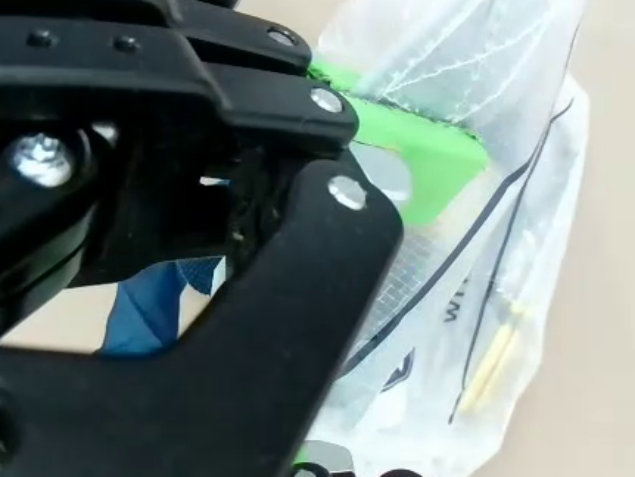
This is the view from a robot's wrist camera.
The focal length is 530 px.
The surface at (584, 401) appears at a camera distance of 334 mm.
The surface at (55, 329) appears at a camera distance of 391 mm.
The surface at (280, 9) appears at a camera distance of 333 mm.
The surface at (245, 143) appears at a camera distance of 74 mm.
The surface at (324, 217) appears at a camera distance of 70 mm.
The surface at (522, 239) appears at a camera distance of 328 mm.
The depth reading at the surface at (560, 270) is 326 mm.
